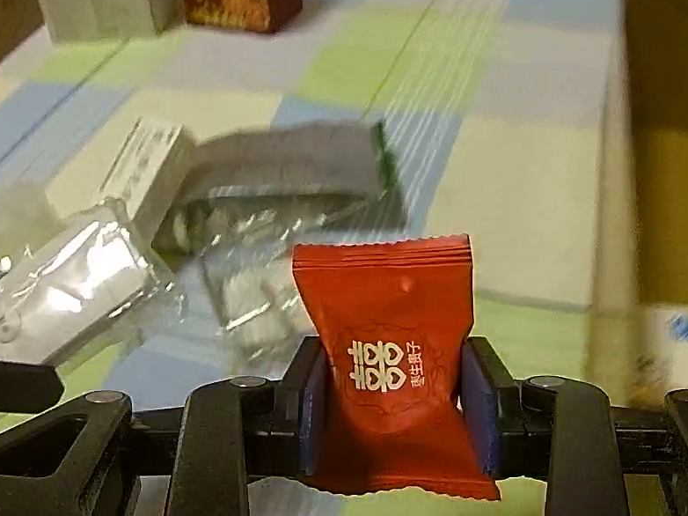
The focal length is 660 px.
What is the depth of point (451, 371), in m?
0.12
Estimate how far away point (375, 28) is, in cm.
58.9
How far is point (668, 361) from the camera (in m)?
0.26
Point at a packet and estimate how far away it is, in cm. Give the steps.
Pixel: (394, 307)
Edge pixels: (384, 244), (404, 486)
Apparent span = sqrt((404 - 384)^2 + (486 - 244)^2) = 243 px
Real span: about 4.6 cm
Distance from the camera = focal length * real span / apparent span = 660 * 4.6 / 243 = 12.5 cm
